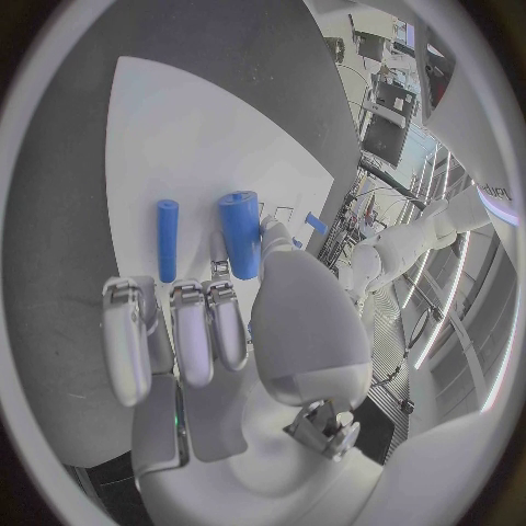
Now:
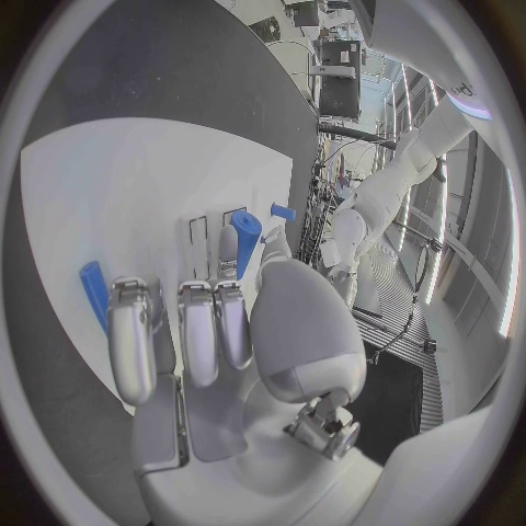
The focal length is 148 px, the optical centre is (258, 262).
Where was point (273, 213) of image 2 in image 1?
[307, 220]
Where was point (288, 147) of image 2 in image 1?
[334, 168]
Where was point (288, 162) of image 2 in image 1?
[330, 181]
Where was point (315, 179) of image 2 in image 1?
[344, 207]
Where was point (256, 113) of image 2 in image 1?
[319, 132]
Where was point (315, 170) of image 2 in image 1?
[346, 199]
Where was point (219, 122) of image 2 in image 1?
[294, 128]
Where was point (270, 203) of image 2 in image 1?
[307, 211]
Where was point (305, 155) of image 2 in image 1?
[343, 181]
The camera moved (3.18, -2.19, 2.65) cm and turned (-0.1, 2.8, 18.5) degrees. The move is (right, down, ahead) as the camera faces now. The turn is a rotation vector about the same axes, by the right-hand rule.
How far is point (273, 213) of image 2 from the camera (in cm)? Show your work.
Same point in image 1: (307, 220)
Lens distortion: too large to triangulate
Depth ~ 24.5 cm
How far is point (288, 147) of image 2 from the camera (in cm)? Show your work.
Same point in image 1: (334, 168)
Lens distortion: too large to triangulate
Depth ~ 27.1 cm
